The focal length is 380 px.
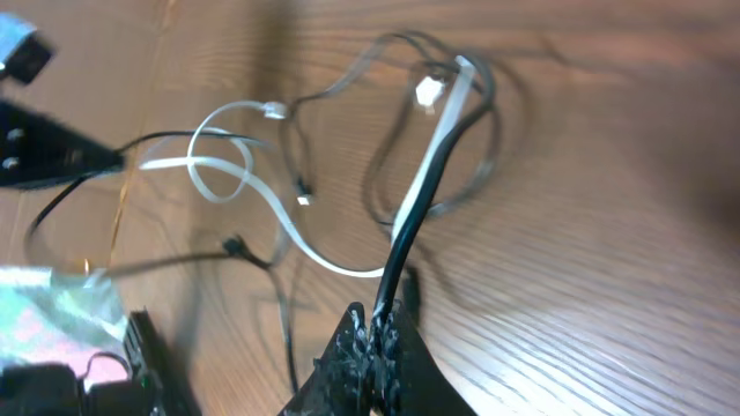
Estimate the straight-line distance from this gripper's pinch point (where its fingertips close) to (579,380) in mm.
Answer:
116

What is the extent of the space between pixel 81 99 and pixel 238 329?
0.672 meters

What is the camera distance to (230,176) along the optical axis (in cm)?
45.9

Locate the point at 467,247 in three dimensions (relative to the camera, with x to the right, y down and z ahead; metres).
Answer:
(0.055, 0.023, 0.206)

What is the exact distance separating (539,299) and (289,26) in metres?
0.374

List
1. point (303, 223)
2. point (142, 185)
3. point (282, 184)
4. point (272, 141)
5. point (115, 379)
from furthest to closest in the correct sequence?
point (142, 185), point (115, 379), point (272, 141), point (282, 184), point (303, 223)

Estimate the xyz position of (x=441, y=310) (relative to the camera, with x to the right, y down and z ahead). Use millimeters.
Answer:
(42, 59, 212)

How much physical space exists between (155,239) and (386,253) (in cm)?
56.3

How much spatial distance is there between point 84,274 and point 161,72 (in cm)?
50.5

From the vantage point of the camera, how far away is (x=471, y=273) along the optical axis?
20.2cm

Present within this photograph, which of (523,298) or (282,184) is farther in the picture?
(282,184)

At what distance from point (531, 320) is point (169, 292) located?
0.537 meters

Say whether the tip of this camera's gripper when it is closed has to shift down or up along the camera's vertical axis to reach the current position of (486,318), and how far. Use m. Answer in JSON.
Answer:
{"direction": "down", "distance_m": 0.022}

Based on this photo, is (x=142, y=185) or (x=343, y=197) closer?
(x=343, y=197)

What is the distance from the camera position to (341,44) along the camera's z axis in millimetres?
328

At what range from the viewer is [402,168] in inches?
9.91

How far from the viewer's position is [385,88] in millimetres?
276

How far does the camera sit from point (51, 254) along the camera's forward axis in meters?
0.825

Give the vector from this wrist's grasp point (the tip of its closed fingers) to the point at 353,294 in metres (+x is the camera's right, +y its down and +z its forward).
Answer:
(-0.009, 0.027, 0.171)

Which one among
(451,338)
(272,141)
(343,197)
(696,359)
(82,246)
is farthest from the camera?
(82,246)

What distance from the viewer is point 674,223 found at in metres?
0.143

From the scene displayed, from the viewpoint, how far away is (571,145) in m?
0.175

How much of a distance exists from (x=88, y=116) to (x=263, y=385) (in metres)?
0.729

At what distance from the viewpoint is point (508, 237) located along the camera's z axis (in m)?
0.190

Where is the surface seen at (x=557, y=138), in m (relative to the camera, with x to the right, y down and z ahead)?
(0.092, -0.033, 0.180)

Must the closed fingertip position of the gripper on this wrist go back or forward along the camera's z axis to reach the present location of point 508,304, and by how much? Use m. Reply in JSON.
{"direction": "forward", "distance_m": 0.090}

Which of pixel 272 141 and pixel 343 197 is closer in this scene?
pixel 343 197
